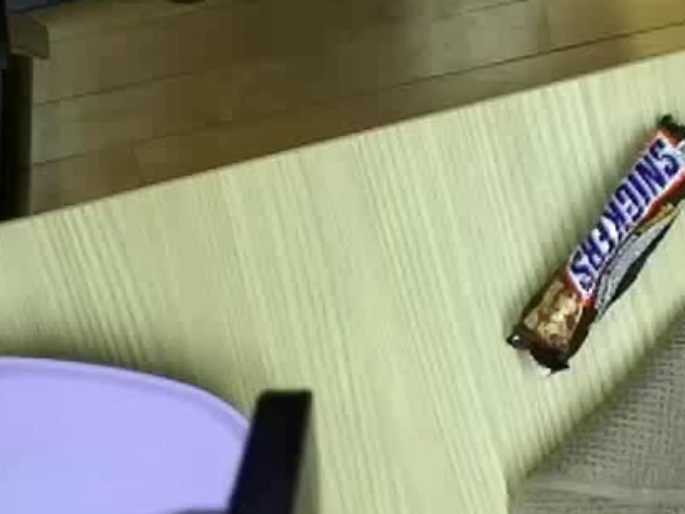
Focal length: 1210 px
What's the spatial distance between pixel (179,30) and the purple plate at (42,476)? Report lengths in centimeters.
Roughly 77.9 centimeters.
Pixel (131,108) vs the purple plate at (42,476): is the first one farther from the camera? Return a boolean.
True
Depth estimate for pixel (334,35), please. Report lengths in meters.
Roughly 1.268 meters.
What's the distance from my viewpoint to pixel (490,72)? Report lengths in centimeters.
Roughly 127.8 centimeters.
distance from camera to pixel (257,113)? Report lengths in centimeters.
Roughly 127.5 centimeters.
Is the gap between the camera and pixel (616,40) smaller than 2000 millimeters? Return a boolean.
True
